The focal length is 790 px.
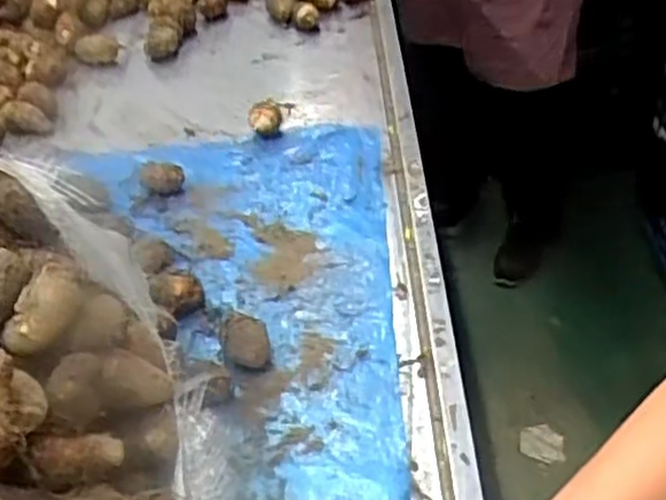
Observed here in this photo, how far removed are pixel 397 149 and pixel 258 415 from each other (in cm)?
35.7

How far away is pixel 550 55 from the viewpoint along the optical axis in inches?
52.40

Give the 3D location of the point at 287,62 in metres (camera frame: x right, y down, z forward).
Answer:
(-0.059, -0.227, 1.013)

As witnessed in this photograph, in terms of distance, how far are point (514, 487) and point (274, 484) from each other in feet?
3.085

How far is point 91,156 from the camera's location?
3.031 ft

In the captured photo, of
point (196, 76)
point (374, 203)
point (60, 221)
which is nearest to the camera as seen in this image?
point (60, 221)

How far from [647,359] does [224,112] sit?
43.01 inches

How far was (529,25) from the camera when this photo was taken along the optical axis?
1285mm

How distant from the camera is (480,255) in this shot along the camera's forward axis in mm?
1782

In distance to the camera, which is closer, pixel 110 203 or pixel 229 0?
pixel 110 203

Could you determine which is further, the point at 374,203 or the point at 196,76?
the point at 196,76

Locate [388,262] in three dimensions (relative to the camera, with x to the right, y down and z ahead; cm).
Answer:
(5.1, 1.4, 75.8)

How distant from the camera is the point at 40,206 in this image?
0.512 m

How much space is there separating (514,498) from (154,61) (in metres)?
0.953

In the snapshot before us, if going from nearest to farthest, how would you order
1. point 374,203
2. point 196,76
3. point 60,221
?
point 60,221 < point 374,203 < point 196,76

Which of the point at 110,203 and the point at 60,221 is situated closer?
the point at 60,221

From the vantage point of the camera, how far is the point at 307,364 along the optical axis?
0.679 meters

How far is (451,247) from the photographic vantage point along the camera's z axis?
5.915 ft

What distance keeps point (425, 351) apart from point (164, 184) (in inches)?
13.47

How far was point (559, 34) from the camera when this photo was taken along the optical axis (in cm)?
131.2

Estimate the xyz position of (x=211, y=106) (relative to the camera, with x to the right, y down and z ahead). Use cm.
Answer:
(-14.6, -16.7, 95.9)

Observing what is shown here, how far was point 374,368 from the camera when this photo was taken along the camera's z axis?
2.204ft

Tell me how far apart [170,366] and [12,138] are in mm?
546
